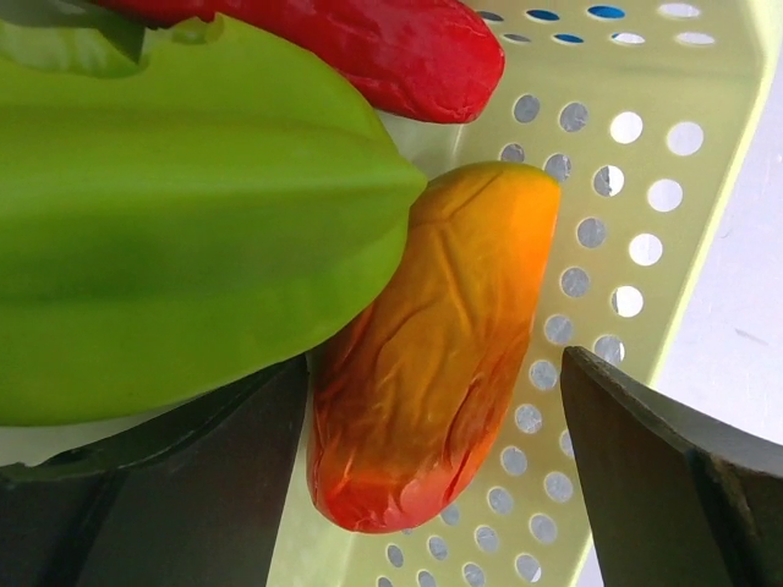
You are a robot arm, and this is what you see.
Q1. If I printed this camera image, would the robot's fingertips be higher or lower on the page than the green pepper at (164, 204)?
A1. In the camera image, the robot's fingertips appear lower than the green pepper at (164, 204).

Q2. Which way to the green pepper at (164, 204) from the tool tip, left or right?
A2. Left, no doubt.

